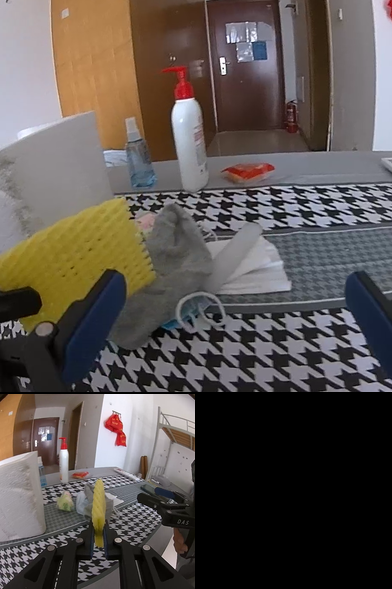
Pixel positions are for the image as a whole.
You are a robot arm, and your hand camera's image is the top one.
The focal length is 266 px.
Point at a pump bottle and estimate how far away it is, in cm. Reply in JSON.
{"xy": [187, 143], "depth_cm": 38.9}
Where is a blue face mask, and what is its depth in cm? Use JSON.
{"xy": [190, 312], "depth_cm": 20.4}
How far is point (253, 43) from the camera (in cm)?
328.5
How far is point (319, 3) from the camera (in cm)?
204.9
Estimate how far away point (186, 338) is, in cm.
18.6
